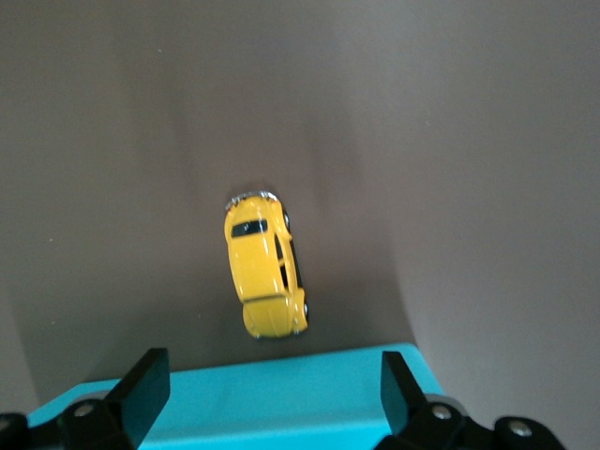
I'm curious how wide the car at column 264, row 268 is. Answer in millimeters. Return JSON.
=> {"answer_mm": 48}
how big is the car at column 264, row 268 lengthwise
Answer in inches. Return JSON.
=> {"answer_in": 4}
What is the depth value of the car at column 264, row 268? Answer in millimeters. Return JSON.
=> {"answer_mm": 246}
